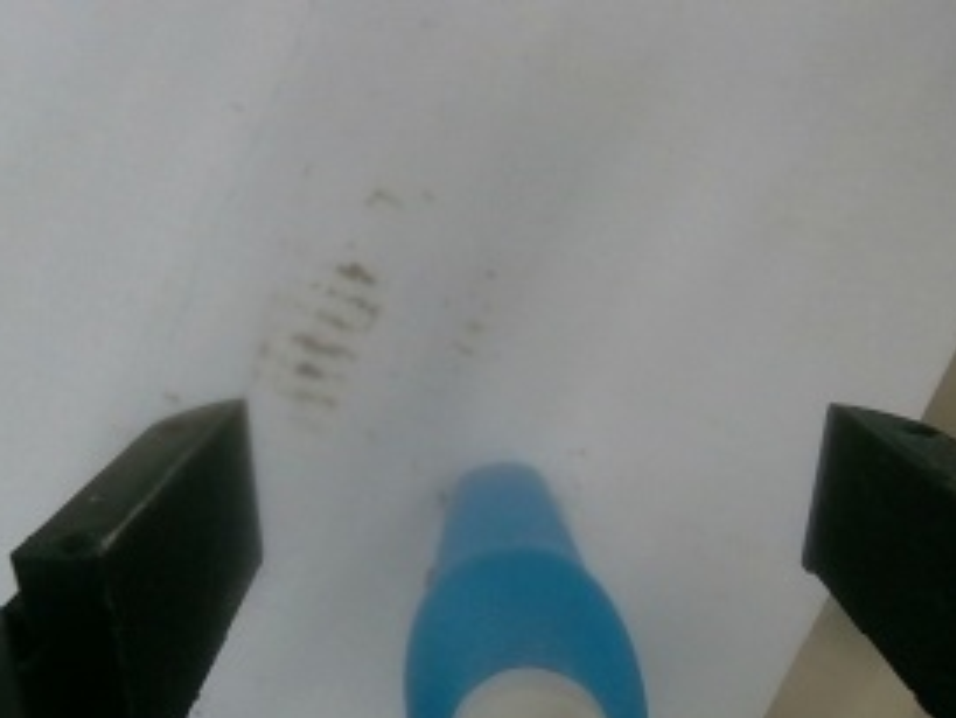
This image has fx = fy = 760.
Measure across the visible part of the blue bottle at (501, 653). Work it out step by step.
Physical size ≈ 4.8 cm
Endpoints: (407, 653), (632, 653)
Size in pixels = 632 - 407 = 225 px
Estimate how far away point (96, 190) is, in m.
0.320
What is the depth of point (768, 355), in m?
0.314
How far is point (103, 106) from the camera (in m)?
0.318
